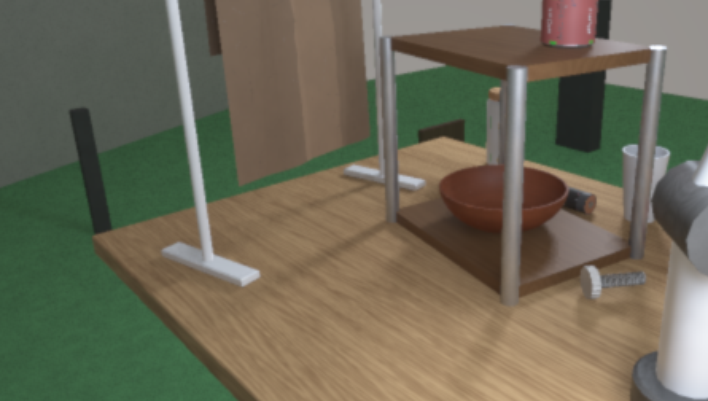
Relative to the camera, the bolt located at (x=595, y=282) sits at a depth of 72.5 cm.
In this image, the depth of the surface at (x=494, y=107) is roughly 114.0 cm.
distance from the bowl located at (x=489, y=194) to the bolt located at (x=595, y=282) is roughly 28.2 cm
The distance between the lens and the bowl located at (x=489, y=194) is 97.7 cm.
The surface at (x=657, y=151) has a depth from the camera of 92.4 cm.
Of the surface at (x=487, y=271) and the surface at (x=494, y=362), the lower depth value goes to the surface at (x=494, y=362).
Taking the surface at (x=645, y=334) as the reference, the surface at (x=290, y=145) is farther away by 25.7 cm.
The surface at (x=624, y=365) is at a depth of 62.8 cm.
